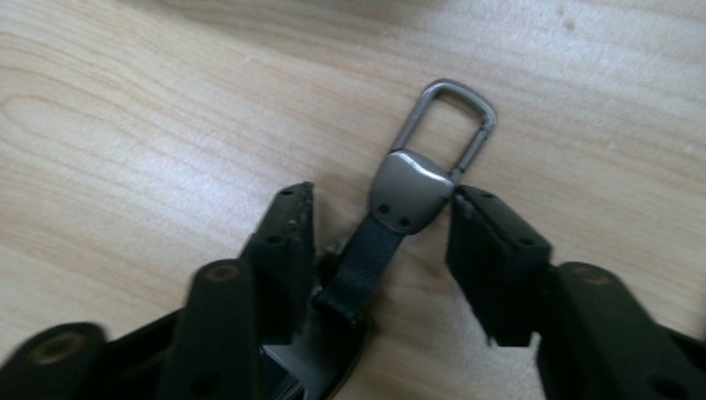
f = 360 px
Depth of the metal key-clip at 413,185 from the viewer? Around 0.087 m
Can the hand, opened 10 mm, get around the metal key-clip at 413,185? No
